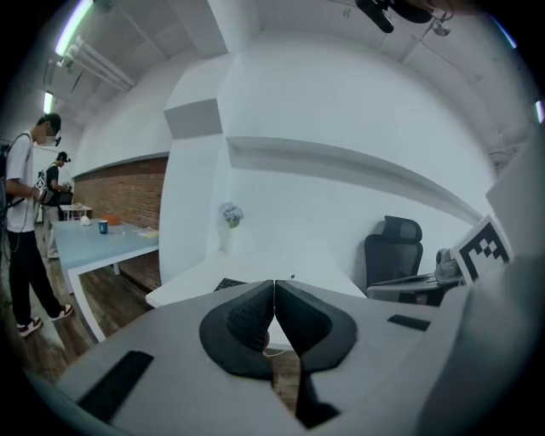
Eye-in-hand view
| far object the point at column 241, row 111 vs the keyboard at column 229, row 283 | point at column 241, row 111 |
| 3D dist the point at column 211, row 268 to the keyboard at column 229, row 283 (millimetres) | 173 |
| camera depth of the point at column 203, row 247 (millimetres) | 660 |
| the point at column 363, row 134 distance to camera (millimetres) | 615 |
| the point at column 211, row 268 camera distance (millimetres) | 551 |
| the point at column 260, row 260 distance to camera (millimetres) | 770 |
